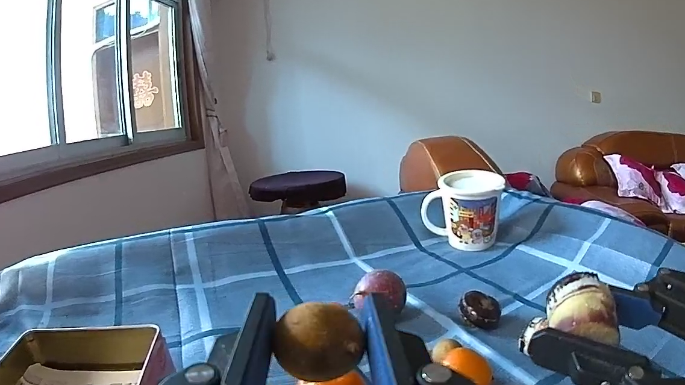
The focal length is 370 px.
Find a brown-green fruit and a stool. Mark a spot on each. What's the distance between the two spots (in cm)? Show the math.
Brown-green fruit: pixel (317, 340), depth ≈ 10.2 cm
Stool: pixel (300, 191), depth ≈ 216.8 cm
Offset in the image plane ≈ 18.3 cm
Depth offset = 216.8 - 10.2 = 206.6 cm
Straight-line distance = √(offset in the image plane² + depth offset²) = √(18.3² + 206.6²) = 207.4 cm
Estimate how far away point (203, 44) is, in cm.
218.0
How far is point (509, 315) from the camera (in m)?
0.318
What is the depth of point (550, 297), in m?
0.137
